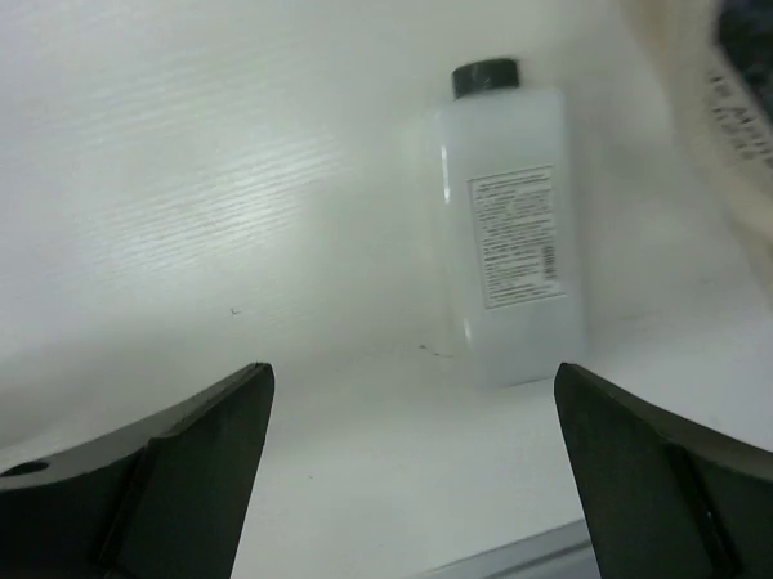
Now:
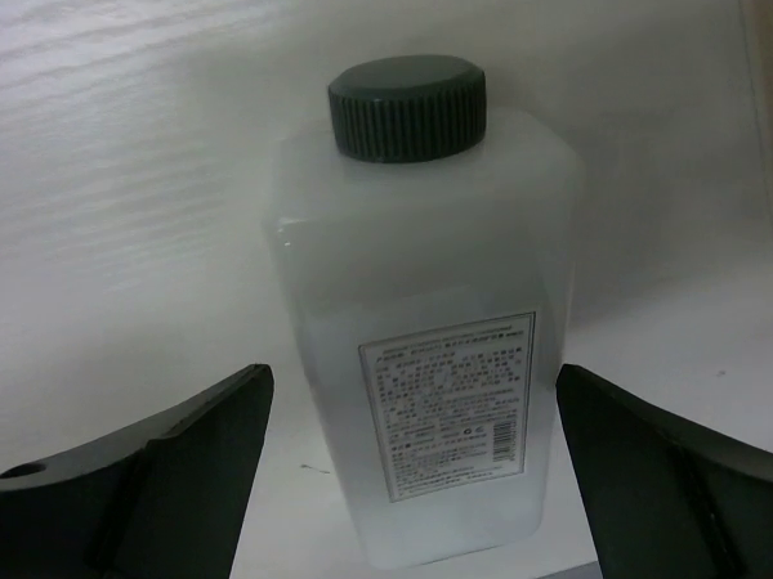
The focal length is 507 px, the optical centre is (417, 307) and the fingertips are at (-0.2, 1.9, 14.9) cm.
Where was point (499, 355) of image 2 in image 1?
[538, 194]
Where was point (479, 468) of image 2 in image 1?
[538, 286]
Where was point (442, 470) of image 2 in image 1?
[515, 284]
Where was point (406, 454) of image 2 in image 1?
[493, 266]
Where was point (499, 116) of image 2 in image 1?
[527, 81]
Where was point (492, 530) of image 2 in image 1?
[554, 348]
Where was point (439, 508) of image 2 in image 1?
[517, 323]
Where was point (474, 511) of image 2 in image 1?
[538, 330]
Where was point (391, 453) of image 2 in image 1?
[484, 263]
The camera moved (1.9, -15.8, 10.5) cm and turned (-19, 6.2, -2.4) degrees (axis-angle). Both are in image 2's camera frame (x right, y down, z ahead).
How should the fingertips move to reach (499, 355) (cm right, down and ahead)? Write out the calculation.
Match in image 1: (538, 194)
Lens distortion: small
Without the rotation = (538, 194) rotated by (19, -6.2, 2.4) degrees = (503, 6)
Disparity in y = 6 - 355 = -349 px
Pixels from centre = 6 - 307 = -301 px
Depth = (focal length * move down - pixels from centre * move ahead) / disparity = (507 * (-15.8) - (-301) * 10.5) / (-349) = (-8010.6 - (-3160.5)) / (-349) = -4850.1 / (-349) = 13.9 cm
Right of the camera = (x - centre x) * depth / focal length = (499 - 417) * 13.9 / 507 = 2.2 cm
Down from the camera = (y - centre y) * depth / focal length = (355 - 307) * 13.9 / 507 = 1.3 cm
Offset = (right, down, depth) - fingertips = (2.2, 1.3, 13.9) - (-0.2, 1.9, 14.9) = (2.4, -0.6, -1.0) cm
Would the fingertips close on that exact spot? maybe
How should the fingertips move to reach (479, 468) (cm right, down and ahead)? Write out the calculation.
Match in image 1: (538, 286)
Lens distortion: small
Without the rotation = (538, 286) rotated by (19, -6.2, 2.4) degrees = (492, 115)
Disparity in y = 115 - 468 = -353 px
Pixels from centre = 115 - 307 = -192 px
Depth = (focal length * move down - pixels from centre * move ahead) / disparity = (507 * (-15.8) - (-192) * 10.5) / (-353) = (-8010.6 - (-2016)) / (-353) = -5994.6 / (-353) = 17.0 cm
Right of the camera = (x - centre x) * depth / focal length = (479 - 417) * 17.0 / 507 = 2.1 cm
Down from the camera = (y - centre y) * depth / focal length = (468 - 307) * 17.0 / 507 = 5.4 cm
Offset = (right, down, depth) - fingertips = (2.1, 5.4, 17.0) - (-0.2, 1.9, 14.9) = (2.3, 3.5, 2.1) cm
Would the fingertips close on that exact spot? no
